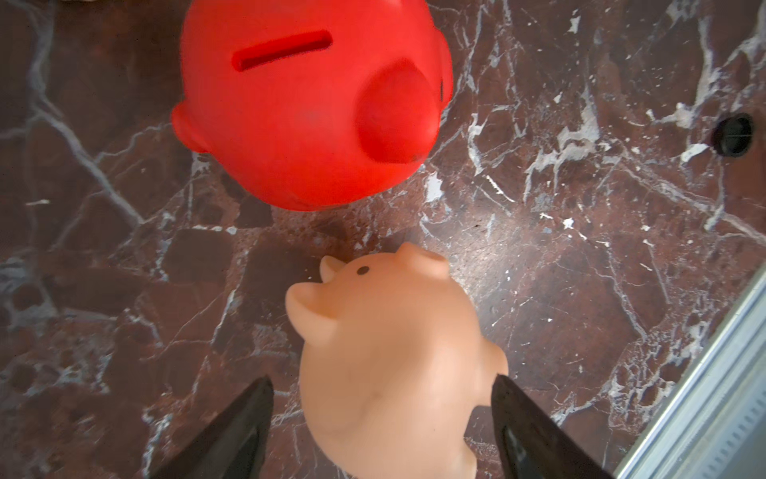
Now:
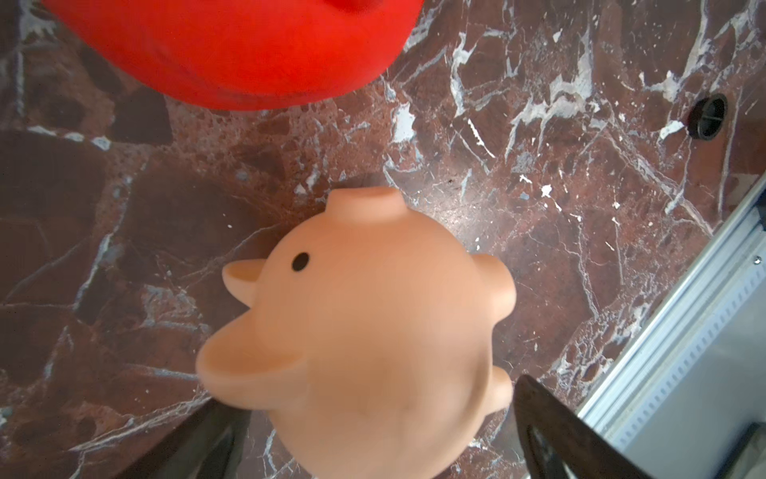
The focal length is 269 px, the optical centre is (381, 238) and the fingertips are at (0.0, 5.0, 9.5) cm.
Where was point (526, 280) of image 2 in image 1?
[561, 304]
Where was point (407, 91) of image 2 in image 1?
[434, 163]
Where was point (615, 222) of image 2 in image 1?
[647, 244]
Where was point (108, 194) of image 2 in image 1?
[234, 263]
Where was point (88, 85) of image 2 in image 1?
[225, 195]
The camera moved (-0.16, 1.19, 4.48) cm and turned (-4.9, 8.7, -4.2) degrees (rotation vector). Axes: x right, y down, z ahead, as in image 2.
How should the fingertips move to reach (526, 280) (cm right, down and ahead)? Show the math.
In image 1: (561, 304)
Lens distortion: small
Corrected for the turn = (561, 304) rotated by (4.9, -8.7, 4.2) degrees = (501, 286)
Parallax in x = 501 − 526 = -25 px
Pixels from centre = 501 − 381 = 120 px
Depth = (focal length × move right − pixels from centre × move ahead) ÷ parallax = (269 × (-0.16) − 120 × 4.48) ÷ (-25) = (-43.04 − 537.6) ÷ (-25) = -580.64 ÷ (-25) = 23.2 cm
Right of the camera ≈ 12.6 cm
Down from the camera ≈ 3.4 cm
Offset = (right, down, depth) − fingertips = (12.6, 3.4, 23.2) − (0.0, 5.0, 9.5) = (12.6, -1.6, 13.7) cm
If I closed now, would that point be between the fingertips? no
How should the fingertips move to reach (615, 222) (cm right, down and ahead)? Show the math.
In image 1: (647, 244)
Lens distortion: small
Corrected for the turn = (647, 244) rotated by (4.9, -8.7, 4.2) degrees = (576, 237)
Parallax in x = 576 − 615 = -39 px
Pixels from centre = 576 − 381 = 195 px
Depth = (focal length × move right − pixels from centre × move ahead) ÷ parallax = (269 × (-0.16) − 195 × 4.48) ÷ (-39) = (-43.04 − 873.6) ÷ (-39) = -916.64 ÷ (-39) = 23.5 cm
Right of the camera ≈ 20.6 cm
Down from the camera ≈ -1.3 cm
Offset = (right, down, depth) − fingertips = (20.6, -1.3, 23.5) − (0.0, 5.0, 9.5) = (20.6, -6.3, 14.0) cm
If I closed now, would that point be between the fingertips? no
